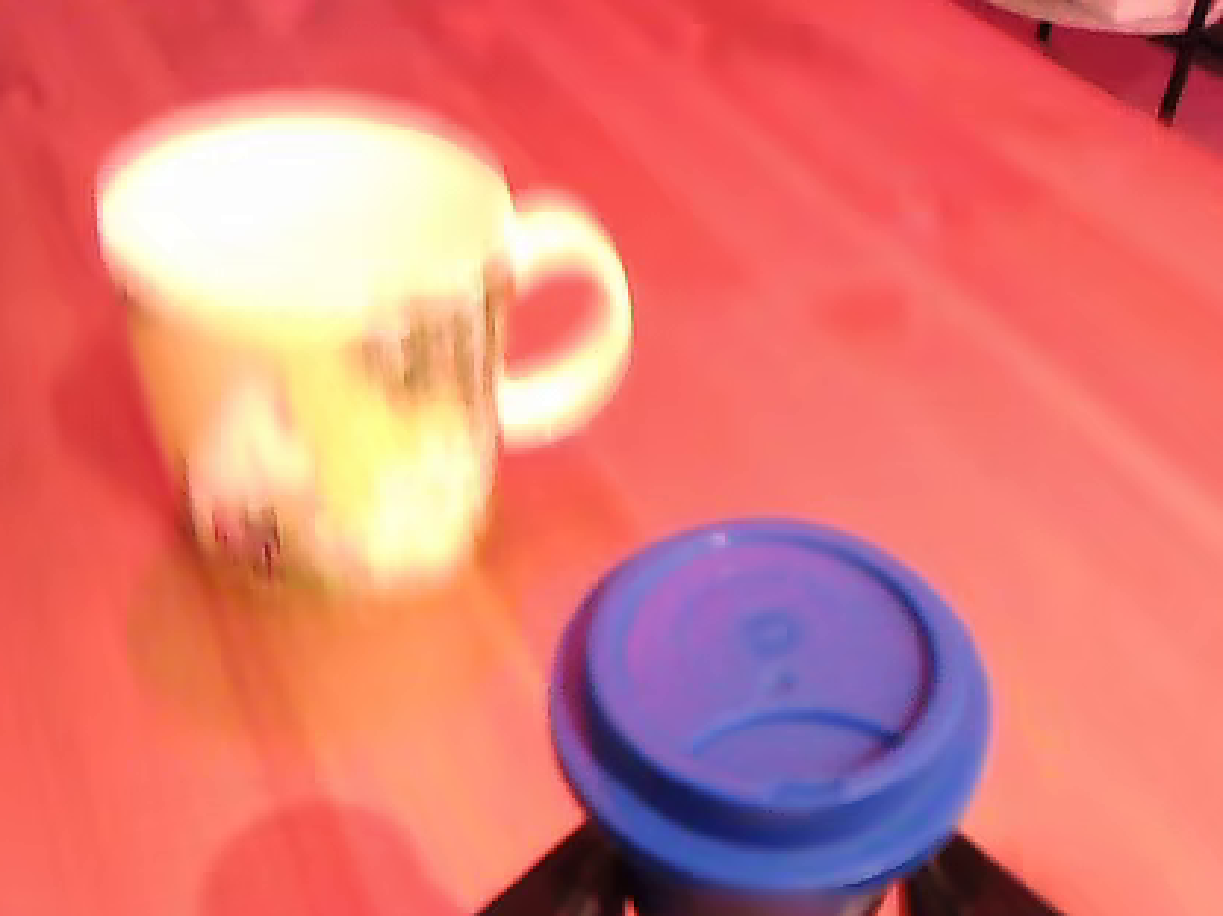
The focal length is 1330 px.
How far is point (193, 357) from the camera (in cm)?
25.7
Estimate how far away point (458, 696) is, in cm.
28.3
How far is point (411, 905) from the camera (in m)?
0.24
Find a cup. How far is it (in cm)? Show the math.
Pixel: (322, 254)
Edges: (144, 394), (616, 255)
Size in pixels = sqrt((616 - 144)^2 + (394 - 255)^2) = 492 px
True size: about 10.7 cm
Depth = focal length * true size / size in pixels = 1330 * 10.7 / 492 = 28.9 cm
